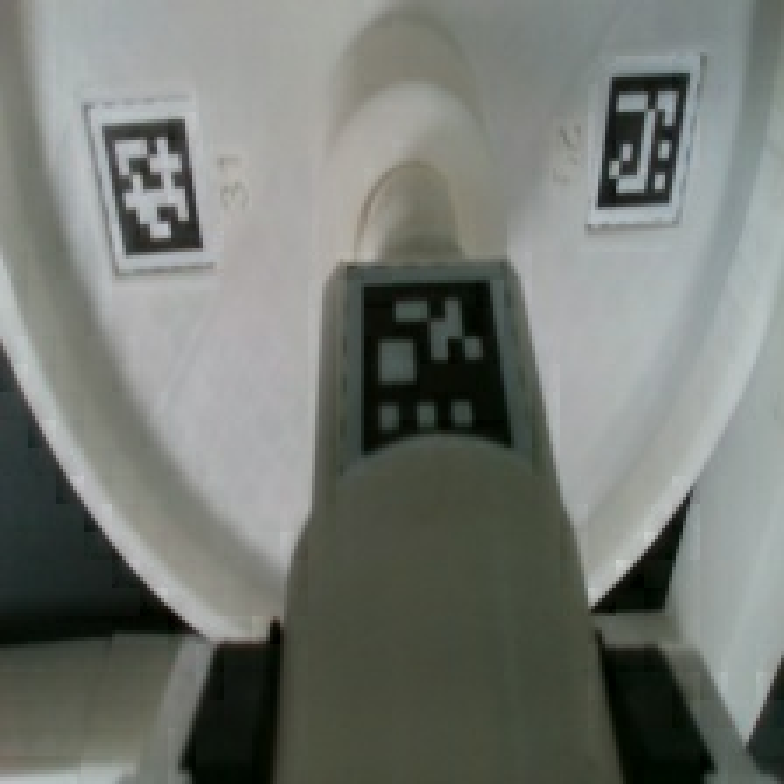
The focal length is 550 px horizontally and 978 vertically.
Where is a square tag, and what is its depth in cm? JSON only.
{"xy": [645, 117], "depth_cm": 14.6}
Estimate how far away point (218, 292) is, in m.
0.15
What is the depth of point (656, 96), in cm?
14.4
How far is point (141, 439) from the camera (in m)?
0.16
